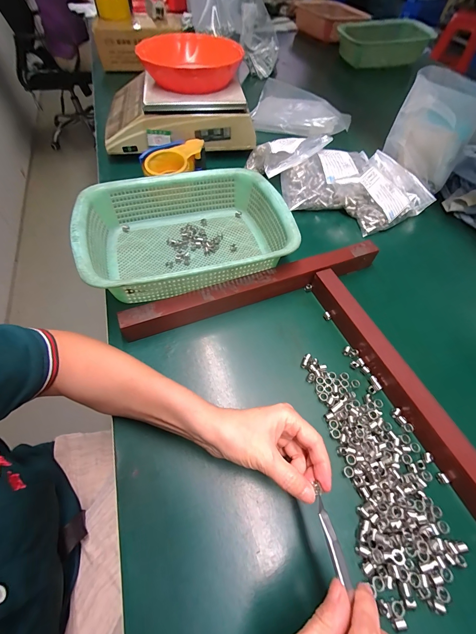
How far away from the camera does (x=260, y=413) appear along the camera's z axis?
9.84 inches

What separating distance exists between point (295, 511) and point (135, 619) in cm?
16.1

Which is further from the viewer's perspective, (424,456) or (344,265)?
(344,265)

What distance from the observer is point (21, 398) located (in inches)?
10.24

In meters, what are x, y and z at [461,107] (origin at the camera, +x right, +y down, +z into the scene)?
(0.337, -0.315, 0.412)

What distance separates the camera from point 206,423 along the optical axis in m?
0.243

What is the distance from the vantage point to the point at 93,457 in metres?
0.430

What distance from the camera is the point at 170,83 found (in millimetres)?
536

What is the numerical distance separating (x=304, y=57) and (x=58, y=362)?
5.308 ft

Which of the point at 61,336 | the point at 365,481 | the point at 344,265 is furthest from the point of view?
the point at 344,265

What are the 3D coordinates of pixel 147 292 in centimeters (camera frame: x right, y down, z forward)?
(-11.9, -3.2, 35.9)

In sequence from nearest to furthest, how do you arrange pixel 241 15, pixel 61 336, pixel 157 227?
pixel 61 336 → pixel 157 227 → pixel 241 15

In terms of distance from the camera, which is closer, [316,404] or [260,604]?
[260,604]

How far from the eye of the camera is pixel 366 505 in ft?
0.885

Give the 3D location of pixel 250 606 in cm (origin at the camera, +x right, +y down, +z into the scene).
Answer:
(1.1, 25.1, 23.7)

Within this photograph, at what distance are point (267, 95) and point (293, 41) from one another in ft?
2.274

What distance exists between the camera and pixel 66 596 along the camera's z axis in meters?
0.311

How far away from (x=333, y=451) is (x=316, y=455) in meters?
0.080

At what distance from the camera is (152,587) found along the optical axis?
0.242 m

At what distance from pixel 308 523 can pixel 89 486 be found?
1.081 feet

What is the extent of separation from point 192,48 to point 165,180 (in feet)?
1.365

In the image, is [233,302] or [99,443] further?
[99,443]

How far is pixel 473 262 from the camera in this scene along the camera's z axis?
49.2 centimetres
